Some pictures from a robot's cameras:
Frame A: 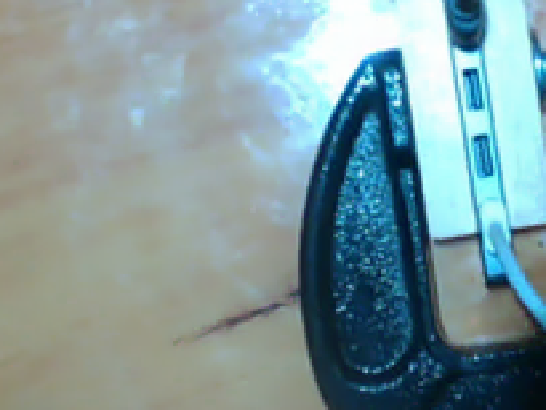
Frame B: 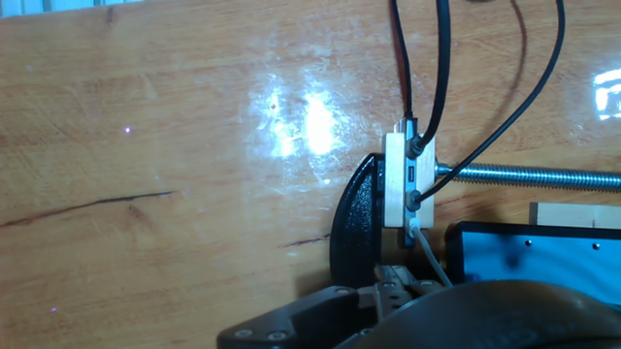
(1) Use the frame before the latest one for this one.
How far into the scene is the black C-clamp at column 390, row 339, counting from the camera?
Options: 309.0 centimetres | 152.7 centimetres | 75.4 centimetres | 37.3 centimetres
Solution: 37.3 centimetres
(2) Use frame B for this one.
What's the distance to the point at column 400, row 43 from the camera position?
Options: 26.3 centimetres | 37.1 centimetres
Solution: 37.1 centimetres
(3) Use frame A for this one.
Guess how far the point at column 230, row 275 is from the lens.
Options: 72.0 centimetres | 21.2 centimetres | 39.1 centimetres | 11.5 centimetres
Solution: 39.1 centimetres
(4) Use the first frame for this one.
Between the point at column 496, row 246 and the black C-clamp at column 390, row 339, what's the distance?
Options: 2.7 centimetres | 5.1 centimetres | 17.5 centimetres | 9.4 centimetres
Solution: 5.1 centimetres
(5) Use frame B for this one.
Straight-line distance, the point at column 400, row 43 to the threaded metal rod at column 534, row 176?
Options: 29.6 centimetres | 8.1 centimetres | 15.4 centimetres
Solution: 15.4 centimetres
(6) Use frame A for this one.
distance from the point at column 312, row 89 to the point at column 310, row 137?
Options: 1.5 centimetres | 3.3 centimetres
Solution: 1.5 centimetres
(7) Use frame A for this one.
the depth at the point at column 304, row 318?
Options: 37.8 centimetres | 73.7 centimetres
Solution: 37.8 centimetres
